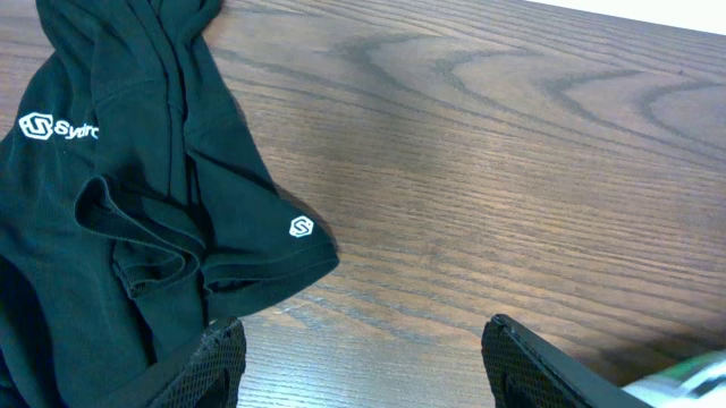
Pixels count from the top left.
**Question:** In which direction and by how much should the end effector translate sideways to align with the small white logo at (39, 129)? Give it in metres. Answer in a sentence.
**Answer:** Measured sideways from the fingers, the position of the small white logo at (39, 129) is 0.260 metres to the left.

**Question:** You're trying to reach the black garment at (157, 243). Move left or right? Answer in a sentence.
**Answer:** In the photo, the black garment at (157, 243) is found to the left of the gripper.

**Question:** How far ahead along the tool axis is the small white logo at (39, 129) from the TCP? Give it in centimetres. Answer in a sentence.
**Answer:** Counting only the direction the gripper points, the small white logo at (39, 129) is ahead of the jaw tips by 21.5 centimetres.

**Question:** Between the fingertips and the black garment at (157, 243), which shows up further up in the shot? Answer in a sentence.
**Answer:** The black garment at (157, 243) is further up in the shot.

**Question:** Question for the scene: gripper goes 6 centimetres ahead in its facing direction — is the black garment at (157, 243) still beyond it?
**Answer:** yes

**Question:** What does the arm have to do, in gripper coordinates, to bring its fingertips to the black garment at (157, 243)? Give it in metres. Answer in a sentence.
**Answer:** It's 0.144 metres to the left, 0.063 metres down and 0.144 metres forward.

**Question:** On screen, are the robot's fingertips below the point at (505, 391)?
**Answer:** No.

